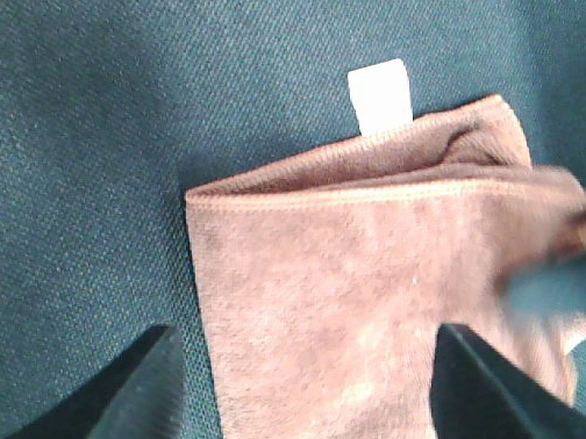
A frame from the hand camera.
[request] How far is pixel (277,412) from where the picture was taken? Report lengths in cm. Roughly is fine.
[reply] 23 cm.
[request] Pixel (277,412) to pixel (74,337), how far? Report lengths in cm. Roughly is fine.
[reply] 8 cm.
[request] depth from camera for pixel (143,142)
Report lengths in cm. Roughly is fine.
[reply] 21 cm.
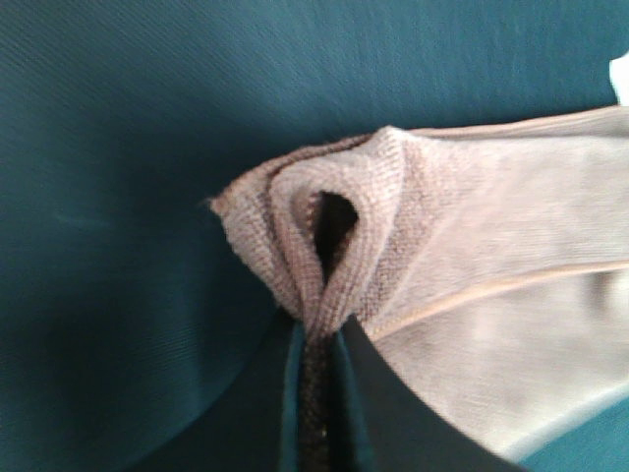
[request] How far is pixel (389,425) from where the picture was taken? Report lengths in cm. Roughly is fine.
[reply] 7 cm.
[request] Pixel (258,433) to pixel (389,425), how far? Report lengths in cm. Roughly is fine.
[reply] 2 cm.
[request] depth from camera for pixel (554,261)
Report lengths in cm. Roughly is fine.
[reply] 22 cm.
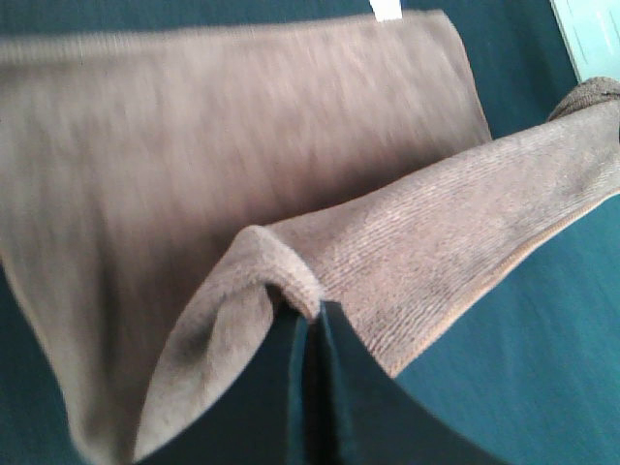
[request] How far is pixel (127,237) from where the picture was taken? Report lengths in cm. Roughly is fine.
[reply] 21 cm.
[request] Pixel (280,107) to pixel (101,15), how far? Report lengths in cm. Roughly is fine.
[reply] 10 cm.
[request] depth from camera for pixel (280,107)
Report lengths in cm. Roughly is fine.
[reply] 26 cm.
